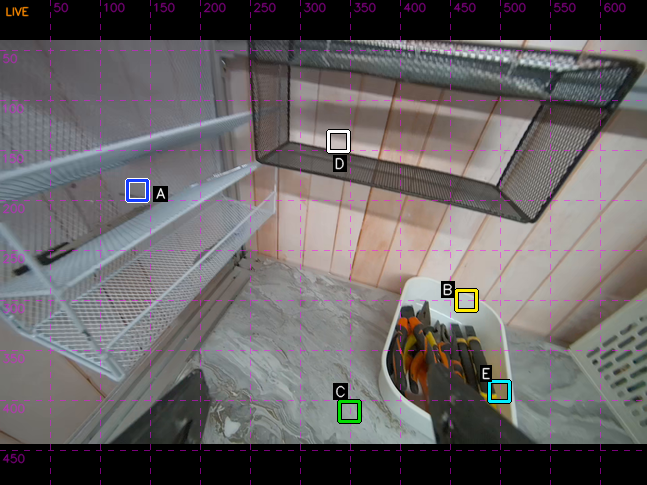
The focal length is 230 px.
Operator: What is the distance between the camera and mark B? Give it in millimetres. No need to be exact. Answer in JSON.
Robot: {"estimate_mm": 419}
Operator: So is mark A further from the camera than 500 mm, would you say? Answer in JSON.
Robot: {"estimate": false}
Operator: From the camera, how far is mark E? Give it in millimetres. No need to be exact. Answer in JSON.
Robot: {"estimate_mm": 292}
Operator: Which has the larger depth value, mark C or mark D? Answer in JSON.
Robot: {"estimate": "mark D"}
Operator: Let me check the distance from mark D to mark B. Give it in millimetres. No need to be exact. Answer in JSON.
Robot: {"estimate_mm": 356}
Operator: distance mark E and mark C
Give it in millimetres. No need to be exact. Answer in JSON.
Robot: {"estimate_mm": 195}
